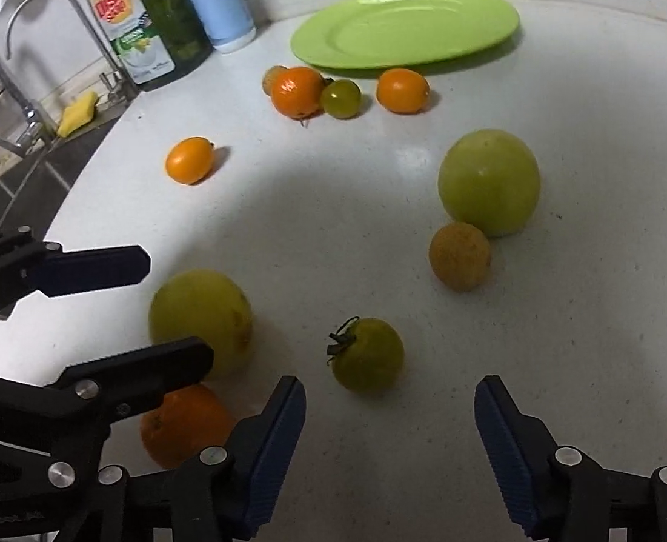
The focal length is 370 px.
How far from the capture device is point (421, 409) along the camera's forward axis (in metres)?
0.142

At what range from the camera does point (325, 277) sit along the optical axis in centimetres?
18.8

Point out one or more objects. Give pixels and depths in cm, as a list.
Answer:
- empty green plate [406,25]: 31.7 cm
- green tomato [368,363]: 13.5 cm
- green dish-soap bottle [146,8]: 32.4 cm
- small brown fruit [459,255]: 14.8 cm

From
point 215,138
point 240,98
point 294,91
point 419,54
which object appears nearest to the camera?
point 294,91

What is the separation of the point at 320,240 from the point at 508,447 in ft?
0.483

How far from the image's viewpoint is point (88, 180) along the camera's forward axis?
13.84 inches

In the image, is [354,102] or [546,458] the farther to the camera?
[354,102]

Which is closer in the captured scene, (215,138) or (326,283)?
(326,283)

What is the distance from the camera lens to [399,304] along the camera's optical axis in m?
0.169

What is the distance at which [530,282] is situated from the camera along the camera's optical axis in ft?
0.508

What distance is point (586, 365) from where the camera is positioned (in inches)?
5.02

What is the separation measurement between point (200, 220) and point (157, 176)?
9.6cm

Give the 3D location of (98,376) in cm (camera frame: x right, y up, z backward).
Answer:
(-7.0, -2.9, -9.0)

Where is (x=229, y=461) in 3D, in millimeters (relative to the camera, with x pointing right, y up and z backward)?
(-25, -44, -77)

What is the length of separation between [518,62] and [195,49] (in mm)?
387

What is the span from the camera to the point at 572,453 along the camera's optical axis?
0.065 meters

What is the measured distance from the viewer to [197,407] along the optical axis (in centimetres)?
14.0

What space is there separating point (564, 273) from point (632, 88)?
0.681 ft
